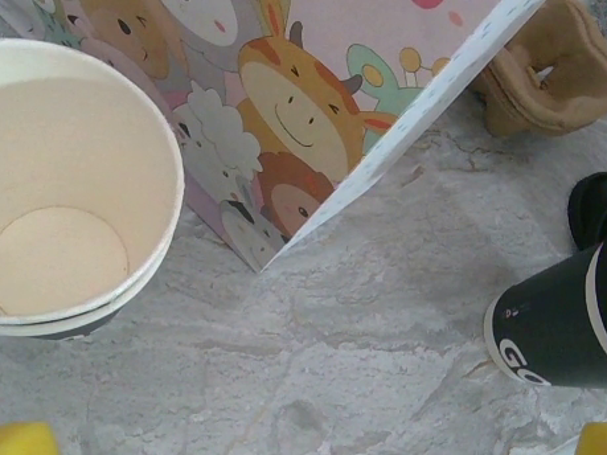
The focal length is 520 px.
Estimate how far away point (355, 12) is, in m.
0.136
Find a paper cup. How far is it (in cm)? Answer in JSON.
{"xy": [32, 173], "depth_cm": 21.5}
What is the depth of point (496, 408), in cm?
32.1
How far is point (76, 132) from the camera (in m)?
0.193
